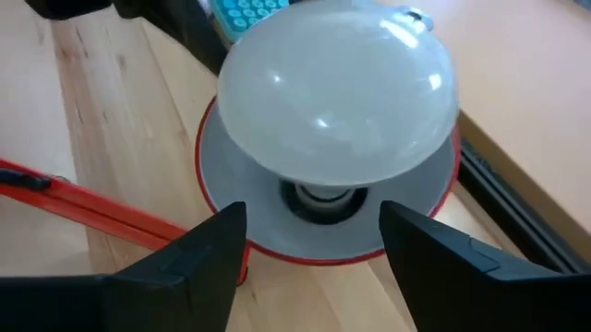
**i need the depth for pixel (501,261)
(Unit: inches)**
About 2.5 inches.

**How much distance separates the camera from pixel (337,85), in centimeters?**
About 11.3 centimeters.

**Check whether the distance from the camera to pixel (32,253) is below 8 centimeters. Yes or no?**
No.

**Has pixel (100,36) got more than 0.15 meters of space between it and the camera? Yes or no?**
Yes.

